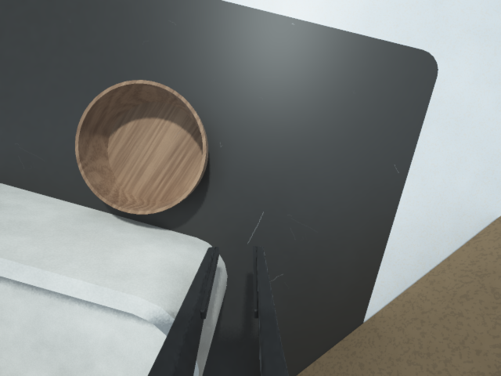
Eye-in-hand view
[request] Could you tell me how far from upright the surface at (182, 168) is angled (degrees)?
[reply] 90
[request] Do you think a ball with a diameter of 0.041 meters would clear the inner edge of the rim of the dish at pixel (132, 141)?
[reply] yep
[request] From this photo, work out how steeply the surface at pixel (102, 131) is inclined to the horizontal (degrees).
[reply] 74
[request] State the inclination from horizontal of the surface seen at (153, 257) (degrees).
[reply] 90
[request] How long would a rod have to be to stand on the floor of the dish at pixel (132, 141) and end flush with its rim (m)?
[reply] 0.023
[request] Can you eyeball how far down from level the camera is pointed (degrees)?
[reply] 86
